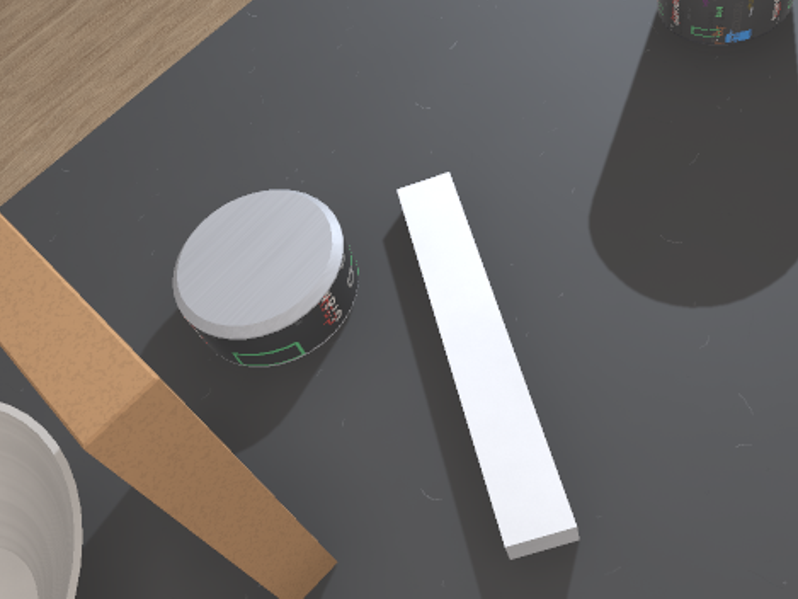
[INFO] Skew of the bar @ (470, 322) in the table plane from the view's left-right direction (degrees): 77
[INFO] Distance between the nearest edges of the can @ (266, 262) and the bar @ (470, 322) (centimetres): 3.0
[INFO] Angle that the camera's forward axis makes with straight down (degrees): 35
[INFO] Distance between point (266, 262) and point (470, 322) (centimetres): 9.8
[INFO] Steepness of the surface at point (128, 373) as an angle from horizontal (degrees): 0
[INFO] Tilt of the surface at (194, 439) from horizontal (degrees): 90
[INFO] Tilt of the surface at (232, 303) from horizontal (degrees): 0
